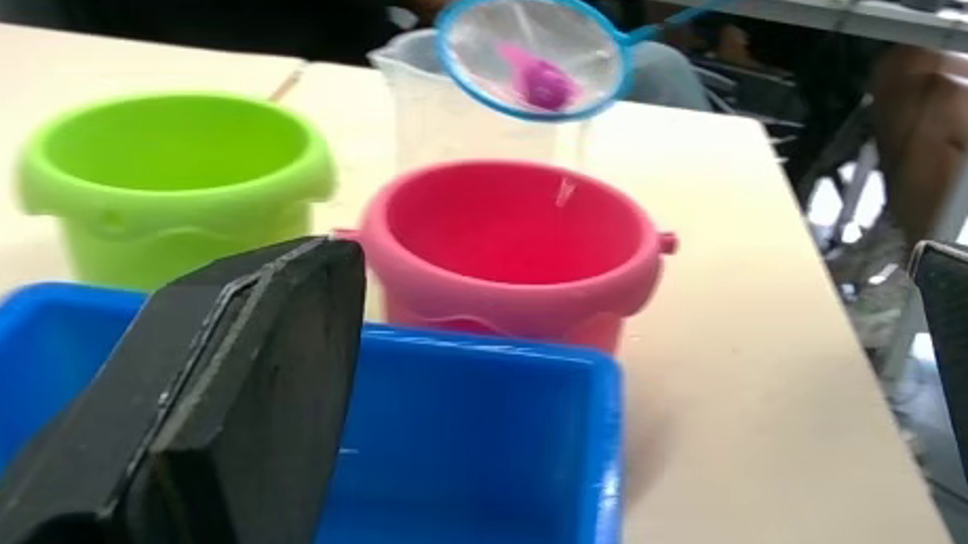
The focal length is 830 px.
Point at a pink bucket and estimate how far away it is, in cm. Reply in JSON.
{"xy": [486, 247], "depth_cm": 36.1}
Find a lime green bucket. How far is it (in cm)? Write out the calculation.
Pixel: (136, 199)
Edge pixels: (61, 219), (311, 128)
Size in pixels = sqrt((311 - 61)**2 + (219 - 128)**2) = 266 px
Actual size ~ 10.2 cm
Depth = focal length * actual size / size in pixels = 830 * 10.2 / 266 = 31.8 cm
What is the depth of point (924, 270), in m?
0.10
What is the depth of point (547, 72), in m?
0.36
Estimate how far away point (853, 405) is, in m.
0.40
